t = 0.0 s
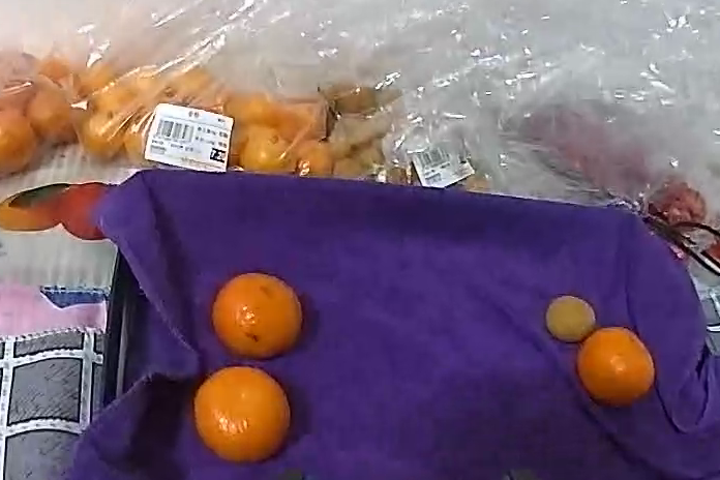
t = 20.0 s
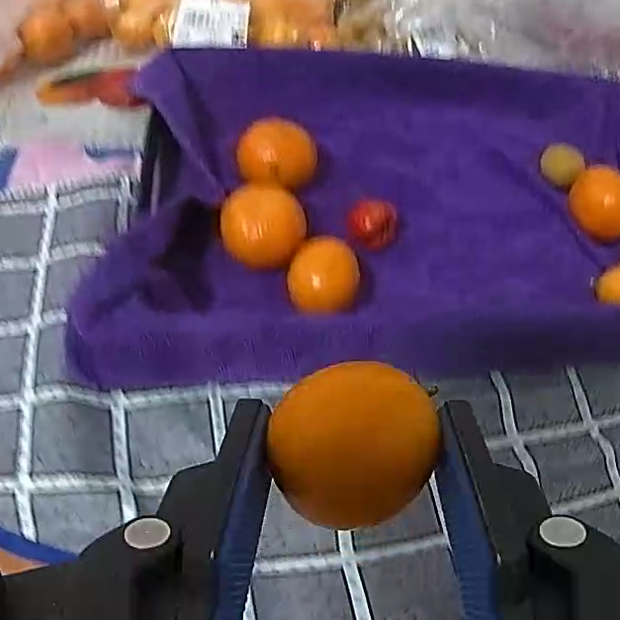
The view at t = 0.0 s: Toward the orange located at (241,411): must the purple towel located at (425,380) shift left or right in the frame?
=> left
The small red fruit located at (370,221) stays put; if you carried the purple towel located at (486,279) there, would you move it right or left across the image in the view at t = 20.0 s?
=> left
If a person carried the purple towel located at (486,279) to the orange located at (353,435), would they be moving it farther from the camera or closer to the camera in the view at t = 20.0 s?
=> closer
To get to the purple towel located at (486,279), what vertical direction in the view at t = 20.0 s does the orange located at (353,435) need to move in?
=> up
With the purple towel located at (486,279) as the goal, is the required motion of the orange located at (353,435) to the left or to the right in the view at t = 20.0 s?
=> right
